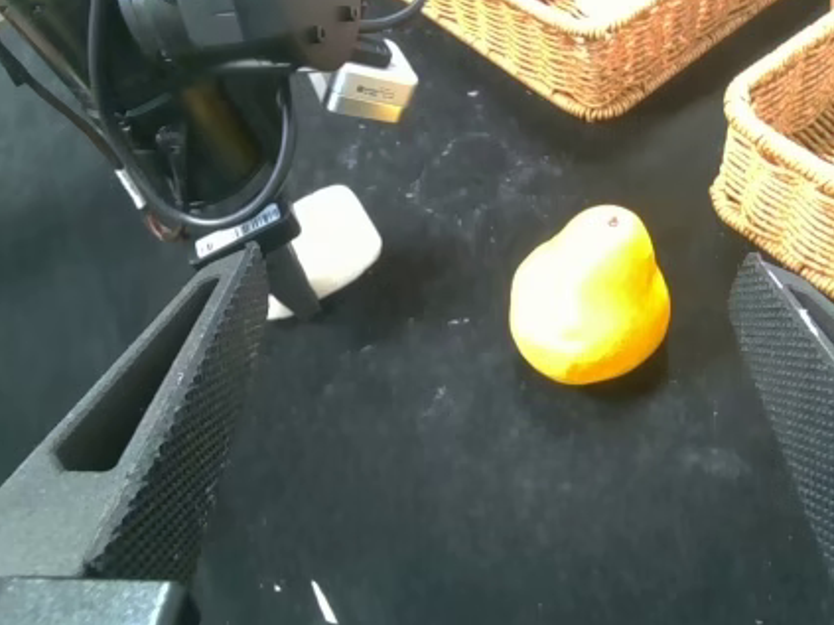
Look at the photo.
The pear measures 0.07 m across.
